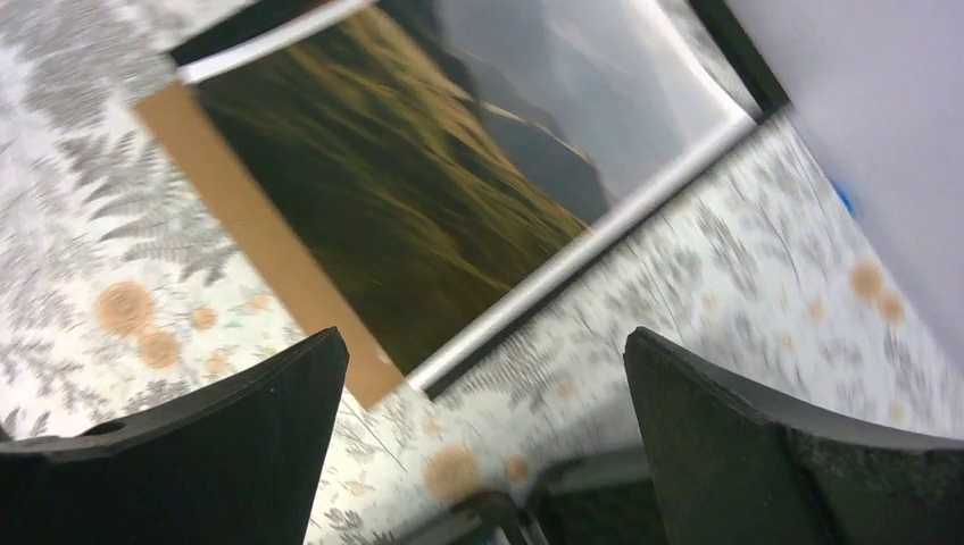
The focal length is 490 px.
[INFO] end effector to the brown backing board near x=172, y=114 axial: 27 centimeters.
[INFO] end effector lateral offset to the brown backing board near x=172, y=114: Left by 25 centimeters.
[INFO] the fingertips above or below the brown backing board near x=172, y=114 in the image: Below.
